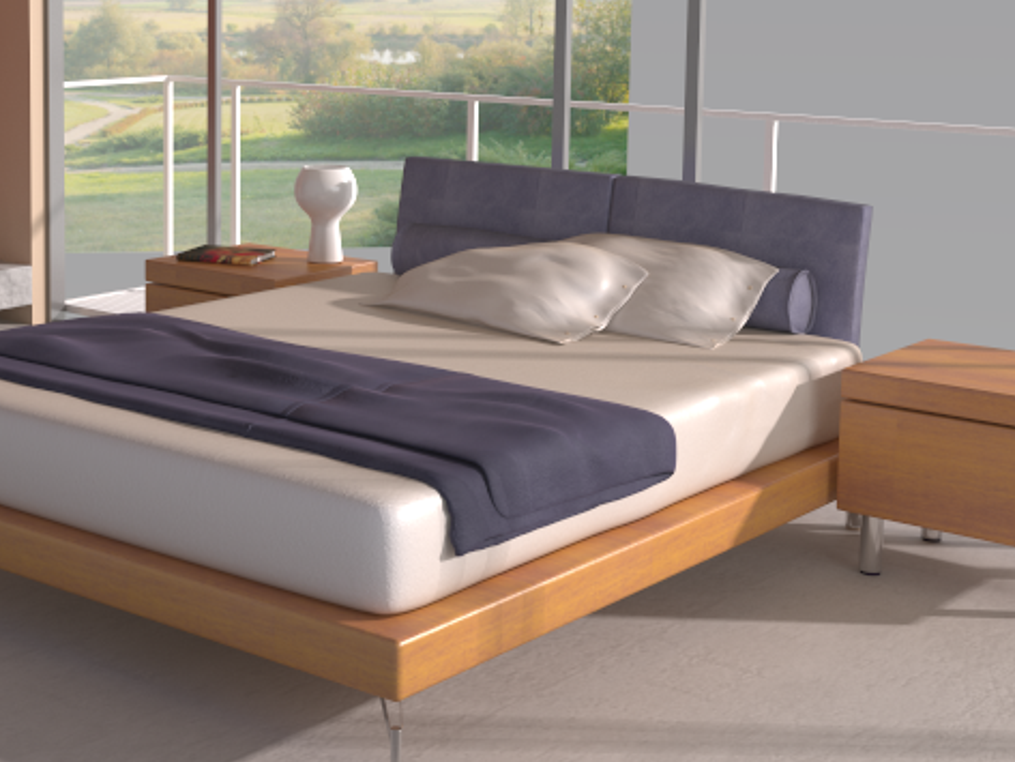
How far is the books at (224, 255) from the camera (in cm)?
688.4
